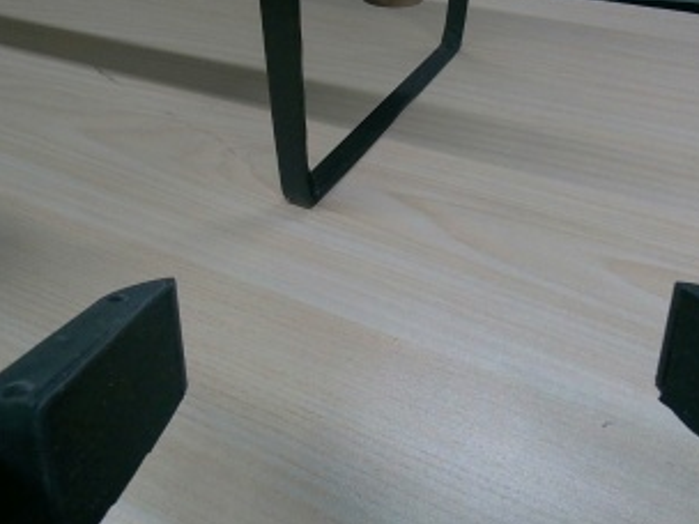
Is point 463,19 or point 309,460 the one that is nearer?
point 309,460

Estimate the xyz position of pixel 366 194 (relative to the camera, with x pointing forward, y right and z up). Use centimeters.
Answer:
(14.4, 0.5, 1.9)

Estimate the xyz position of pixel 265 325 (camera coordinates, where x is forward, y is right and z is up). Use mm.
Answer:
(108, -18, -14)

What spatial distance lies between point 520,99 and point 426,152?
5.7cm

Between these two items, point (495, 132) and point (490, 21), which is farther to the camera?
point (490, 21)

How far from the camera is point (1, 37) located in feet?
0.779

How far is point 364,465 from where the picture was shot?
85 millimetres

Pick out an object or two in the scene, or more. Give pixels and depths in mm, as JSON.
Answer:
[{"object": "bent black shelf leg", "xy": [300, 134], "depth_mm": 122}]

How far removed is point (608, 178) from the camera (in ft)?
0.492

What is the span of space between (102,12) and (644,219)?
0.904ft

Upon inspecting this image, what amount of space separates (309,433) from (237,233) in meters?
0.060

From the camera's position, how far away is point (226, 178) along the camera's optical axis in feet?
0.491

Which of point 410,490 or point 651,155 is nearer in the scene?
point 410,490

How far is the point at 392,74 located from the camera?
20.8 cm

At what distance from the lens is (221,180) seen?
0.149m

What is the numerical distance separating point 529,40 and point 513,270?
0.171m

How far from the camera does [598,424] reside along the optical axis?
0.090 meters

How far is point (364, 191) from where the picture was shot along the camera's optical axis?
0.474 feet
